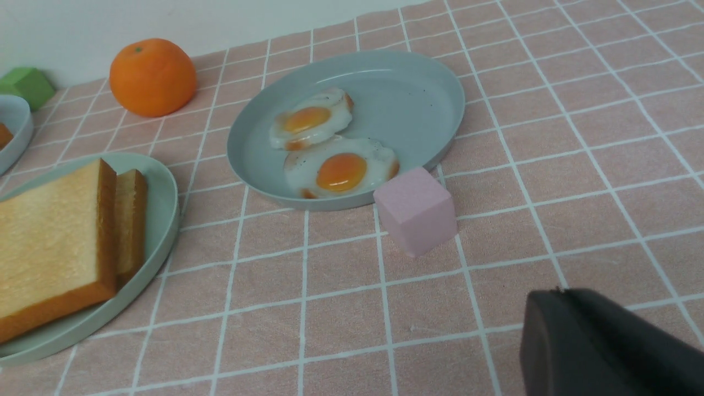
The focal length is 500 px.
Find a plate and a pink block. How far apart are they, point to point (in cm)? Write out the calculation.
Plate: at (404, 89), depth ≈ 42.2 cm
Pink block: at (414, 201), depth ≈ 28.3 cm
Difference across the image ≈ 9.6 cm
Depth difference = 42.2 − 28.3 = 13.9 cm
Total distance = √(difference across the image² + depth difference²) = √(9.6² + 13.9²) = 16.9 cm
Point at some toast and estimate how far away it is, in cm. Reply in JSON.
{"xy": [57, 219], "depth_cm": 32.4}
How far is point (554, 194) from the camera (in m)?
0.310
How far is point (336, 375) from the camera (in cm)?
25.6
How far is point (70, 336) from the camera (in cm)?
29.4
